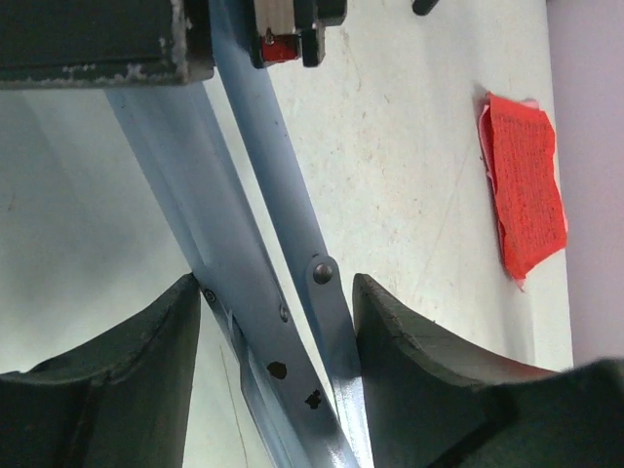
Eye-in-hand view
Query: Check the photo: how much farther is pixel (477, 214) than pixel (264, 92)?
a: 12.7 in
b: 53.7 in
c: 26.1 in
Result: a
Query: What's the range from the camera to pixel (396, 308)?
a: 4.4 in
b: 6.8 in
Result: a
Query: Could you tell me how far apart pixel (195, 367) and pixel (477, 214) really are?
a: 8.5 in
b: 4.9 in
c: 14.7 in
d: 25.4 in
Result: c
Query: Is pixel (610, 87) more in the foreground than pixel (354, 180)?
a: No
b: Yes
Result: a
